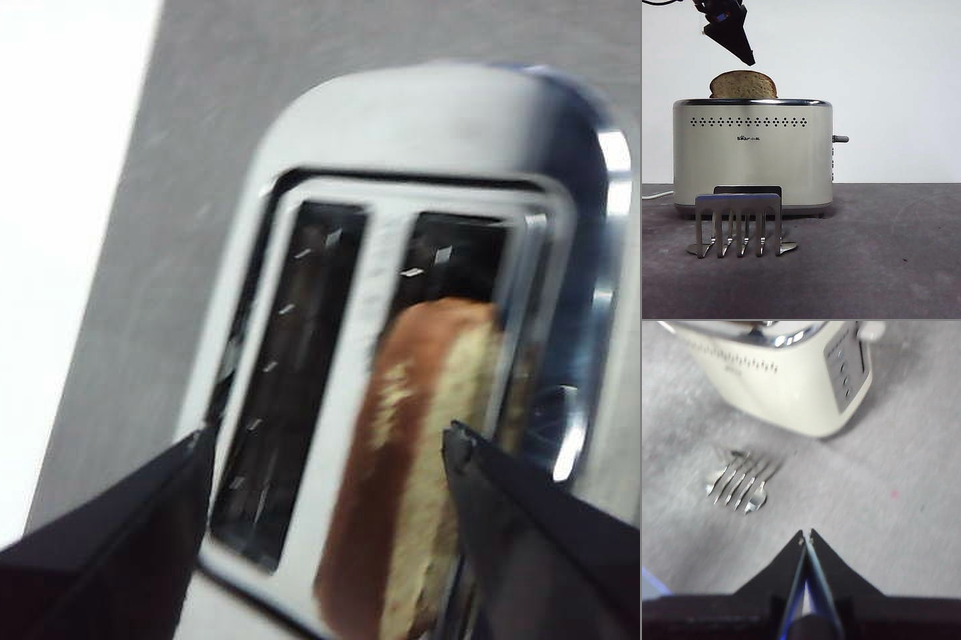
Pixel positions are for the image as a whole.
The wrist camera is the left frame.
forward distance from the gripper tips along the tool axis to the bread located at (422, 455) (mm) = 14
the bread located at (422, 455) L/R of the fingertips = right
